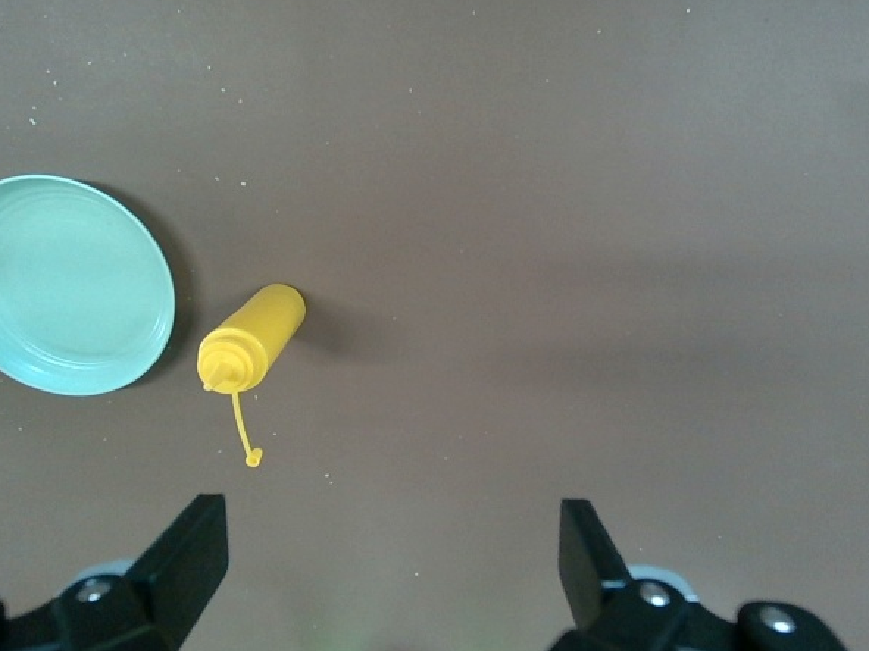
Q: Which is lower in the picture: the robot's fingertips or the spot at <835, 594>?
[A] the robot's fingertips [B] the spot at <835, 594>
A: [B]
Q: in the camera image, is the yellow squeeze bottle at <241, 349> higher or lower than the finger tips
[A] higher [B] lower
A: [A]
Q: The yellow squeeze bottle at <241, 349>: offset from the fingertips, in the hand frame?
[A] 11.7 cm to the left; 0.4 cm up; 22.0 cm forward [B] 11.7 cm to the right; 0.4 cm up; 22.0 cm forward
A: [A]
